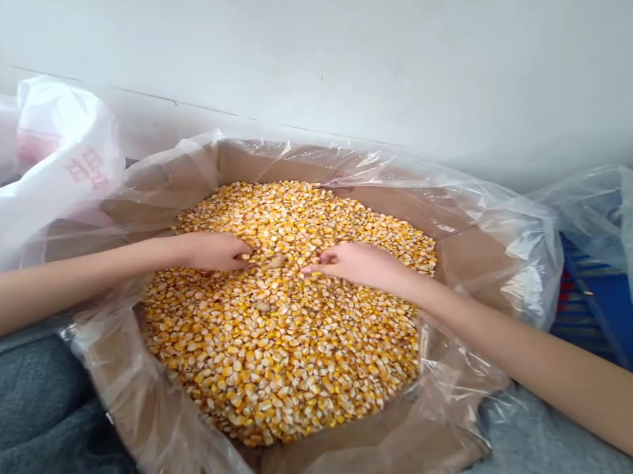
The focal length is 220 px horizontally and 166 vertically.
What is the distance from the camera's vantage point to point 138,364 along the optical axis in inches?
5.80

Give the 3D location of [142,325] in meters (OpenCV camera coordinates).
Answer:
(-0.200, 0.138, 0.217)

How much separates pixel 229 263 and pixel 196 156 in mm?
185

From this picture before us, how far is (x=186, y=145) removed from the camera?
23.0 centimetres

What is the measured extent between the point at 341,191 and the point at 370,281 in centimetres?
23.7

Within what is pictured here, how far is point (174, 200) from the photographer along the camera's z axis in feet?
0.911

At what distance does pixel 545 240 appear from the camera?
280 mm

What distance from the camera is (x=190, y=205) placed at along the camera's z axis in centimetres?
32.1

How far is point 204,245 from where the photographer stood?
0.716ft

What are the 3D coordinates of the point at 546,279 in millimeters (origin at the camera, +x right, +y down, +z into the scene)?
(210, 53, 263)

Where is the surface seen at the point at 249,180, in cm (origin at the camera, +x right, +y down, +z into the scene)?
(-11.4, -12.9, 35.7)

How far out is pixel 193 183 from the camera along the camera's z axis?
0.929 feet

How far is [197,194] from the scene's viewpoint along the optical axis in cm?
31.1

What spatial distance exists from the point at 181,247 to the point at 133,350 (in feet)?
0.396

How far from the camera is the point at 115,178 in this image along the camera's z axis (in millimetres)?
196
